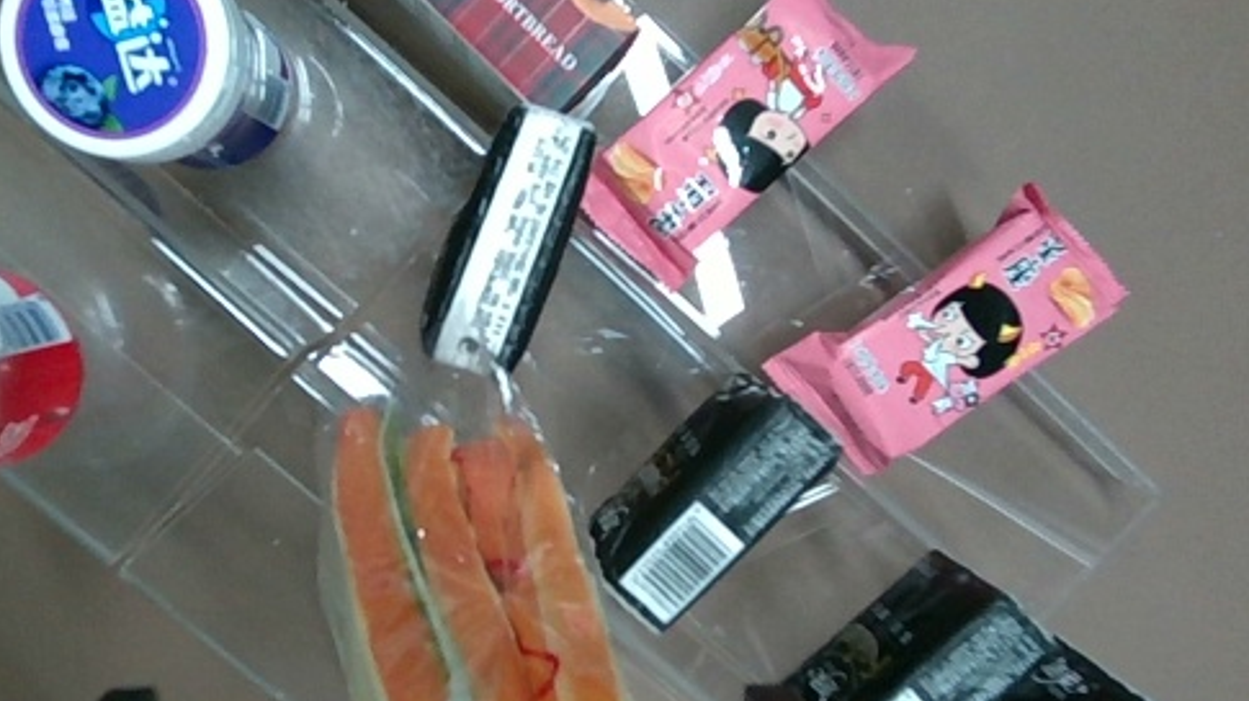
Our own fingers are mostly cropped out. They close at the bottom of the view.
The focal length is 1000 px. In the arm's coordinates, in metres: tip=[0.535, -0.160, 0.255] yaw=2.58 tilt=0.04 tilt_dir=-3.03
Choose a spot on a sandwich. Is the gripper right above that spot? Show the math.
Sandwich: at (477, 679)
Going straight down, the gripper lands at: (465, 648)
Offset right in the image ≈ 0.002 m
Offset up in the image ≈ -0.003 m
Image right, in the arm's axes = (cos(yaw), sin(yaw)) = (cos(2.58), sin(2.58)) = (-0.846, 0.533)
Image up, in the arm's axes = (-sin(yaw), cos(yaw)) = (-0.533, -0.846)
Move = offset right * image right + offset up * image up = 0.002 * (-0.846, 0.533) + (-0.003) * (-0.533, -0.846) = (0.000, 0.004) m
Target = tip + move = (0.535, -0.160) + (0.000, 0.004) = (0.535, -0.156) m
Distance to move = sqrt(0.000^2 + 0.004^2) = 0.004 m
Lined up (within 0.02 m)? 0.004 < 0.02, so yes
